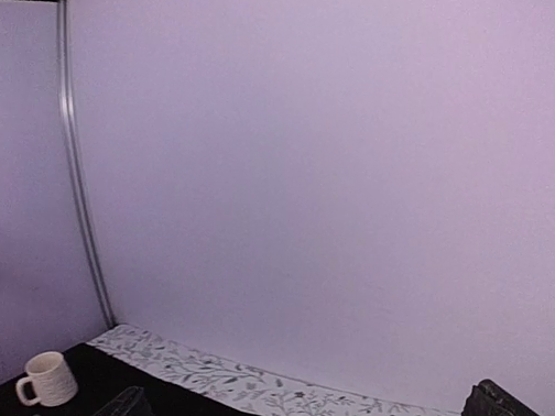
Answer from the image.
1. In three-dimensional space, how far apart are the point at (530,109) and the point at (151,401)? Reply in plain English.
Close to 79.3 centimetres.
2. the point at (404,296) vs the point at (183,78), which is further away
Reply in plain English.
Probably the point at (183,78).
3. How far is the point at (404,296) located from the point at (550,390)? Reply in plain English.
approx 28.6 centimetres
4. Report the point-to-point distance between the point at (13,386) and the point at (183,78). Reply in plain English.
Estimated: 79.9 centimetres.
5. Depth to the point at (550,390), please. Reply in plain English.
It's roughly 41.5 centimetres from the lens.
